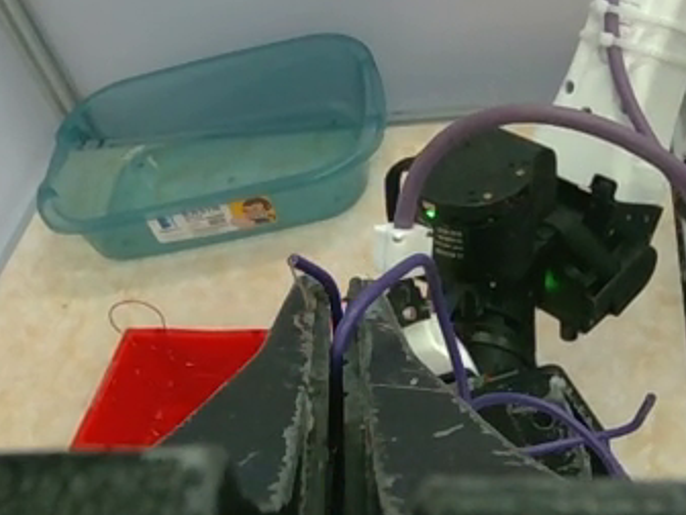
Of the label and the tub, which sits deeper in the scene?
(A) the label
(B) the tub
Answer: B
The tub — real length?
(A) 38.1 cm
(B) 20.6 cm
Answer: A
